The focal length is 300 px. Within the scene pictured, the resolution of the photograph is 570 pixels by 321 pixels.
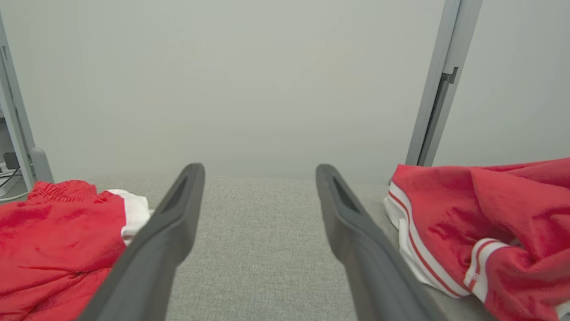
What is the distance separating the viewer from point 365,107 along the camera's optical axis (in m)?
0.670

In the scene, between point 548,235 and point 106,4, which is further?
point 106,4

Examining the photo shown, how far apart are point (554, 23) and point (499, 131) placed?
0.772 feet

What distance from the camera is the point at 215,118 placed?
69.5cm

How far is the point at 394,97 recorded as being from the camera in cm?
65.8

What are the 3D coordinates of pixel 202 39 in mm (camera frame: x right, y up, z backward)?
(-177, 262, -619)

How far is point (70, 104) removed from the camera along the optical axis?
694 millimetres

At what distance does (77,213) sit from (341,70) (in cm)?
54.6

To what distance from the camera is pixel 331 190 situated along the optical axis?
0.296 ft

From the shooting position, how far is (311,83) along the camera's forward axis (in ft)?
2.136

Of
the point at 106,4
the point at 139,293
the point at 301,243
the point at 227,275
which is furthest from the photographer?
the point at 106,4

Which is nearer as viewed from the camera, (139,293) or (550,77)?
(139,293)

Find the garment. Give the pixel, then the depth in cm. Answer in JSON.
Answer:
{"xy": [516, 232], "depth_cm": 21.1}

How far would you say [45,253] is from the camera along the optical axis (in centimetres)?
23.8

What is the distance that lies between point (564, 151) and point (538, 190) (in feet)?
2.169

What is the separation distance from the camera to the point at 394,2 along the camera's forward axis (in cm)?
57.7

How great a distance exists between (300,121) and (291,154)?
87 millimetres

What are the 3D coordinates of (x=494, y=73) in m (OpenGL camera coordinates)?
(0.442, 0.183, -0.627)
